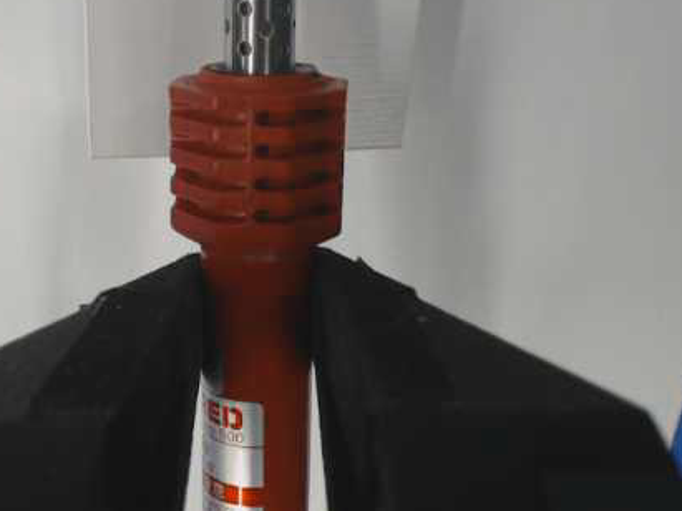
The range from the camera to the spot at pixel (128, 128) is 18.4 centimeters.
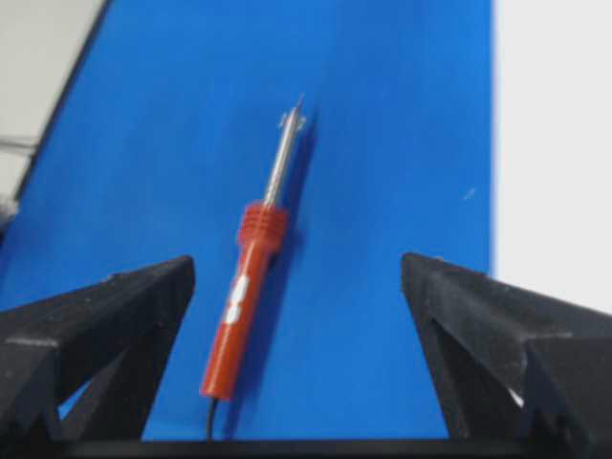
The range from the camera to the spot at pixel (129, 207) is 38.8 centimeters.
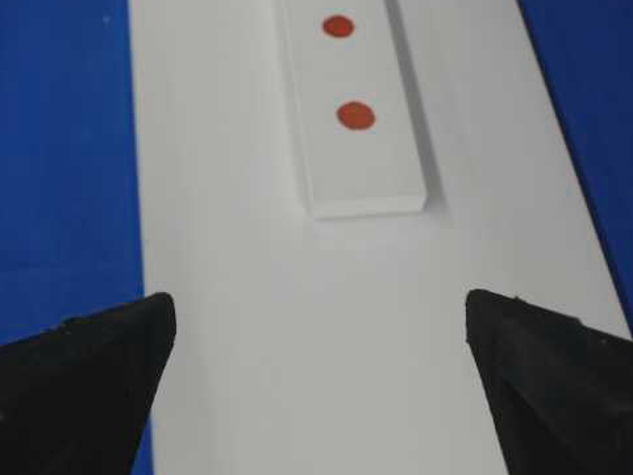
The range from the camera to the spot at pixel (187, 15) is 49.6 centimeters.
